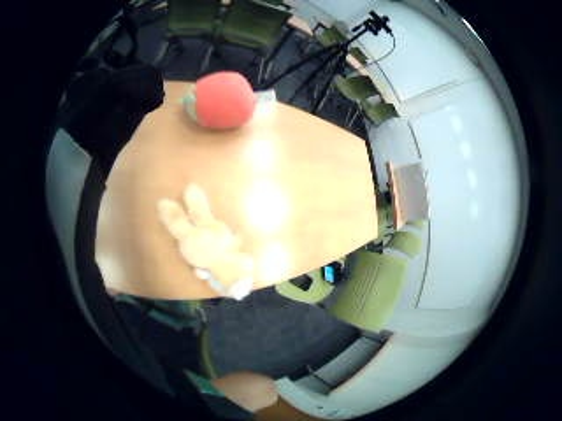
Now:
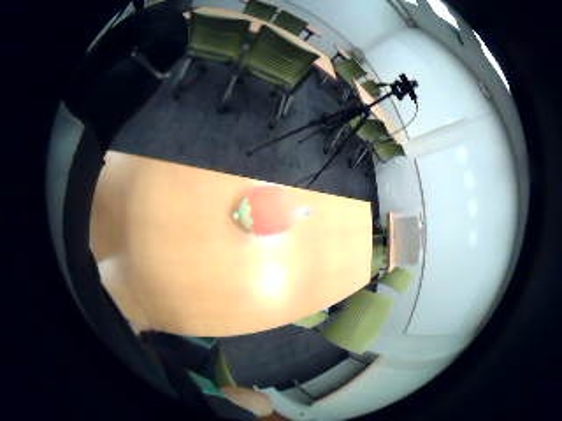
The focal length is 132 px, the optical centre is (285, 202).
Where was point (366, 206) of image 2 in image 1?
[359, 141]
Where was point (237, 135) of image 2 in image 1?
hidden
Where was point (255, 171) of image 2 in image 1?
hidden
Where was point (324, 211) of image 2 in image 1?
[305, 129]
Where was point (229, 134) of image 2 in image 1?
hidden
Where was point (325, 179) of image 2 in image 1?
hidden
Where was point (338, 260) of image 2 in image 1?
[333, 193]
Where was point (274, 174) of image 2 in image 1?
hidden
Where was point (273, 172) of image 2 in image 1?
hidden
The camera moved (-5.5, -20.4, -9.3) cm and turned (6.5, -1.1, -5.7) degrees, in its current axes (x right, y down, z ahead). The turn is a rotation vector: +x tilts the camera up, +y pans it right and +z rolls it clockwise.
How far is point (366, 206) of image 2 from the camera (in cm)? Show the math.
Match in image 1: (359, 141)
Lens distortion: too large to triangulate
Depth by eye: about 63.9 cm
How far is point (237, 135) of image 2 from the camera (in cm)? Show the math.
Match in image 1: hidden, so can't triangulate
Depth by eye: about 110.1 cm
